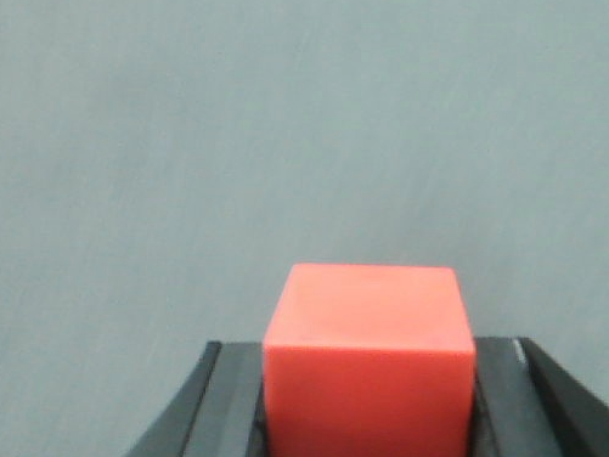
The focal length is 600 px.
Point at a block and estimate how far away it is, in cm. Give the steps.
Position in the image: (370, 343)
Edge pixels: (264, 387), (471, 393)
Size in pixels = sqrt((471 - 264)^2 + (393 - 387)^2) = 207 px
True size ≈ 3.3 cm
Distance = focal length * true size / size in pixels = 600 * 3.3 / 207 = 9.6 cm
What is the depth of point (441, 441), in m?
0.100
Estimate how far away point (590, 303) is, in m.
0.337
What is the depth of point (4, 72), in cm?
45.2
